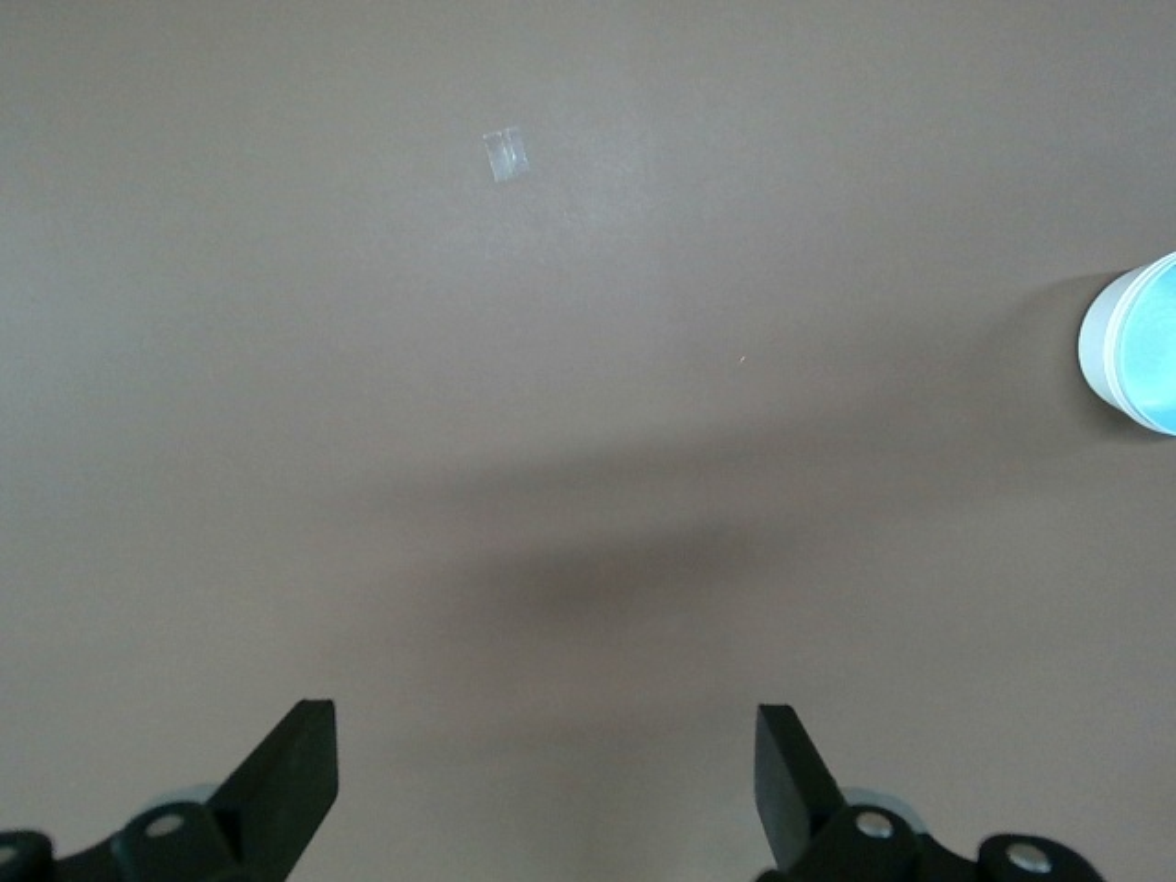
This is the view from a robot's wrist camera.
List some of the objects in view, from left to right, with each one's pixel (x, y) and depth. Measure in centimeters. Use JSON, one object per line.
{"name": "clear tape piece", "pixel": [506, 151], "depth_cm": 45.9}
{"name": "white plastic cup", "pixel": [1127, 348], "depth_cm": 43.8}

